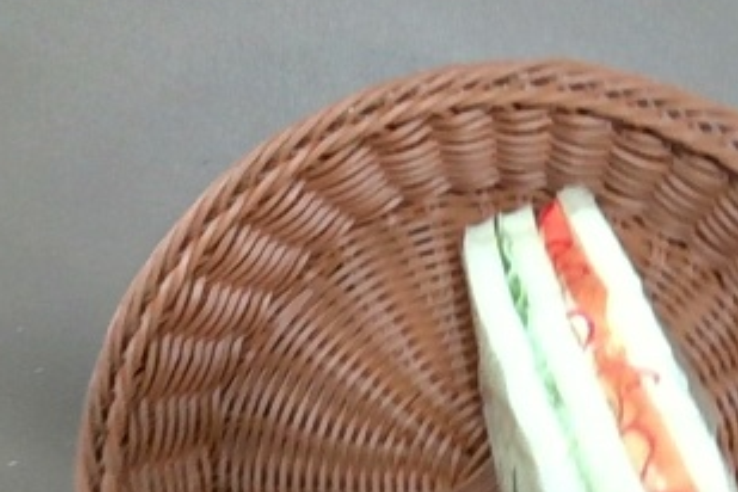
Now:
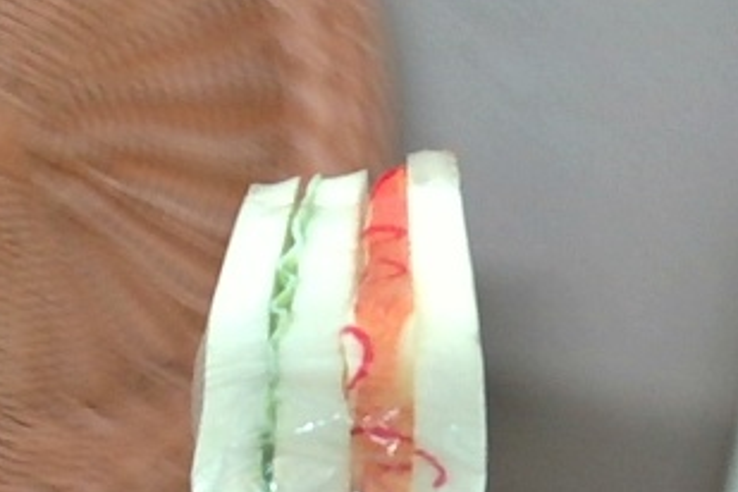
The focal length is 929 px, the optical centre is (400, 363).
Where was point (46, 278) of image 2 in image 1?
out of view
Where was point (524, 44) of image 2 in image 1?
out of view
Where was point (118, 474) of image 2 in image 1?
out of view
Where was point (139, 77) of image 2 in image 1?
hidden
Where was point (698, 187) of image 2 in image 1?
out of view
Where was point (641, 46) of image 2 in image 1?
out of view
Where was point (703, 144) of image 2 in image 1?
out of view
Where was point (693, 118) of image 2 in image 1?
out of view
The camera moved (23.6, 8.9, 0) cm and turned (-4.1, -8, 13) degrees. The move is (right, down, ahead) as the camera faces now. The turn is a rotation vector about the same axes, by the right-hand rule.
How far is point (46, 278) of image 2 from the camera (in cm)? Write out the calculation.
In image 1: out of view, so can't triangulate
Depth: about 34.8 cm
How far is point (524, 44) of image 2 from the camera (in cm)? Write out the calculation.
In image 1: out of view, so can't triangulate
Depth: about 32.8 cm
